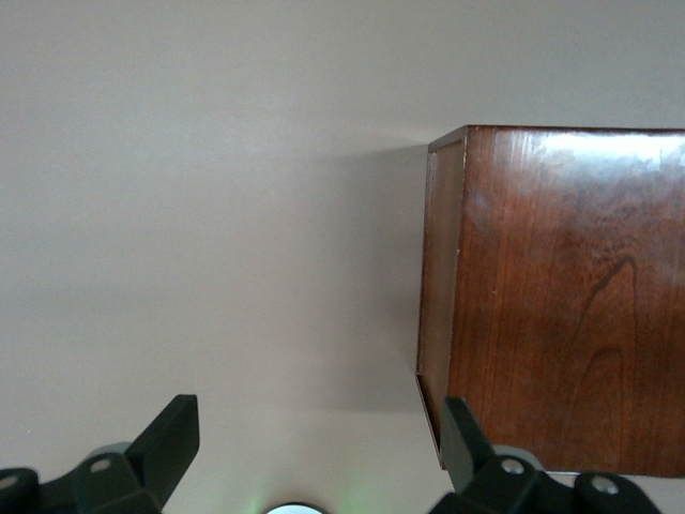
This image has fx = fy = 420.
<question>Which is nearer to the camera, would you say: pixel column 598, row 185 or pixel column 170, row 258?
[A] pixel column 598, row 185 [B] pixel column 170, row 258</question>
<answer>[A] pixel column 598, row 185</answer>
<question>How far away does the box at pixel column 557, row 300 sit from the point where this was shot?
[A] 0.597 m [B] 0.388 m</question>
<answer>[B] 0.388 m</answer>
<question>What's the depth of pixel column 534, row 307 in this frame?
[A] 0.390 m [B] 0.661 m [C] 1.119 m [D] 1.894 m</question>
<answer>[A] 0.390 m</answer>
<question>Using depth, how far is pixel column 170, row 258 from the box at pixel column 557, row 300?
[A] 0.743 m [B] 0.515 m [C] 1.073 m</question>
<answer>[B] 0.515 m</answer>
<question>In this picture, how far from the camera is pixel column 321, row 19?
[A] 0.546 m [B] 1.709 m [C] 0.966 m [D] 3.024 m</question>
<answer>[A] 0.546 m</answer>
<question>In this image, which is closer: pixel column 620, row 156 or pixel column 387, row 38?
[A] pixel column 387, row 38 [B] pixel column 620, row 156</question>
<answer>[B] pixel column 620, row 156</answer>
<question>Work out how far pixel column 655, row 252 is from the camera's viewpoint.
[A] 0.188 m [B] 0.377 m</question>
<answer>[B] 0.377 m</answer>
